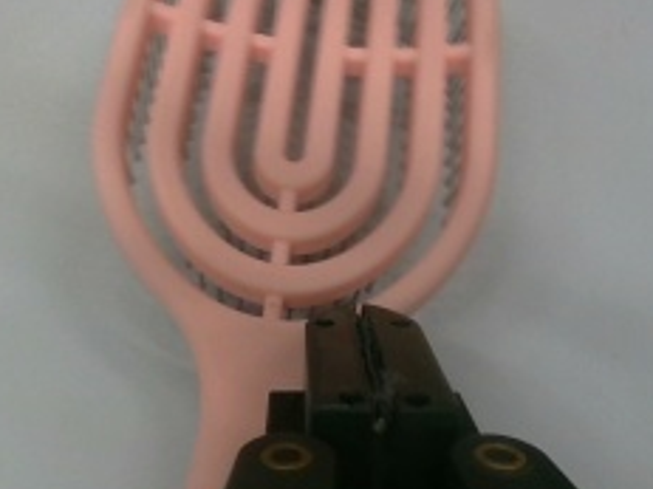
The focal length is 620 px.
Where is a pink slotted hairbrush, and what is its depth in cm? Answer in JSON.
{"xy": [295, 128], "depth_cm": 9.8}
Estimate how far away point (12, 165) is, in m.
0.142
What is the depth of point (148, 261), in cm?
8.7
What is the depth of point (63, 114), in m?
0.148
